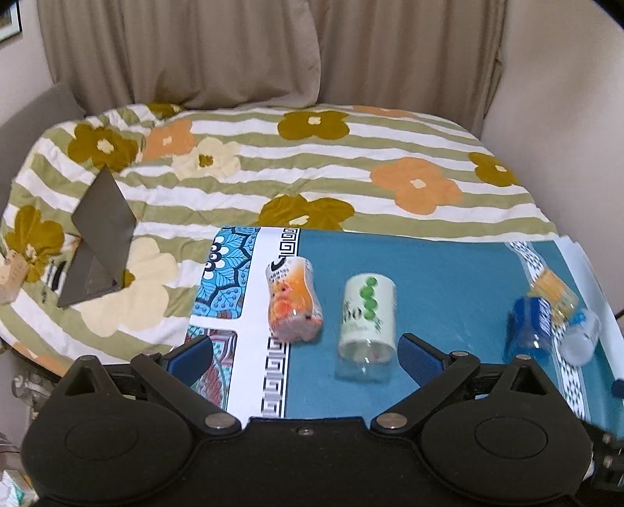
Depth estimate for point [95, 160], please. 80.4 centimeters.
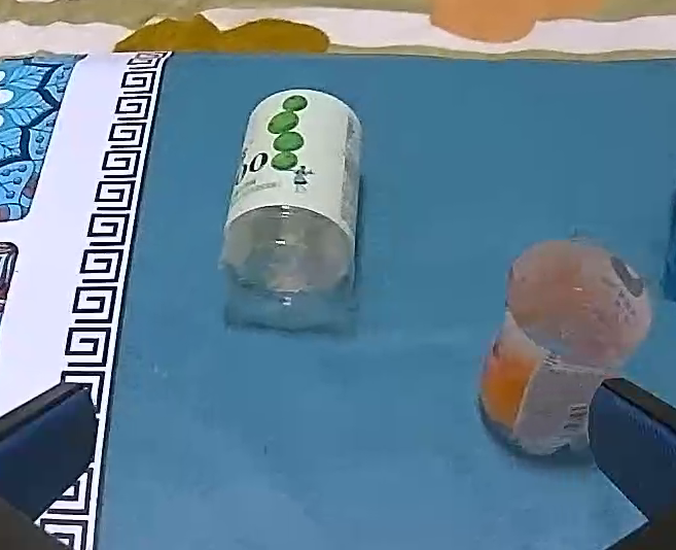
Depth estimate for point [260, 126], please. 38.0 centimeters.
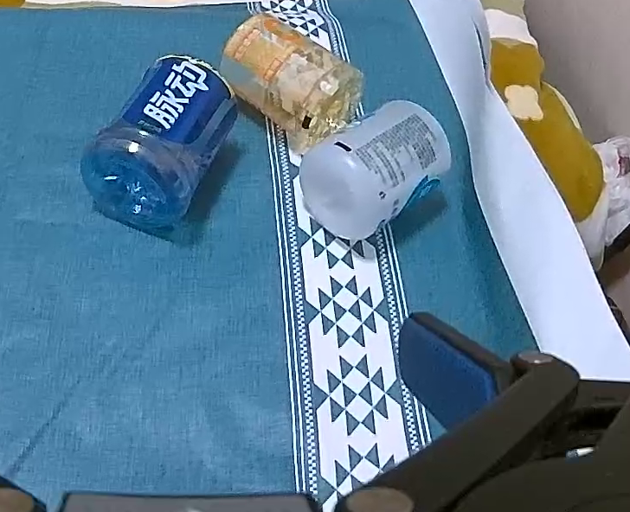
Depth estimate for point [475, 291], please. 37.8 centimeters.
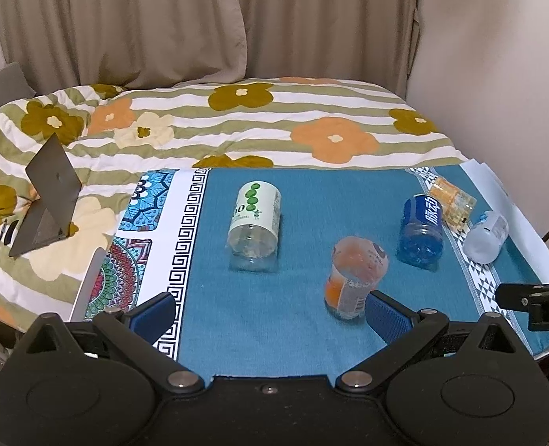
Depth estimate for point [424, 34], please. 109.5 centimeters.
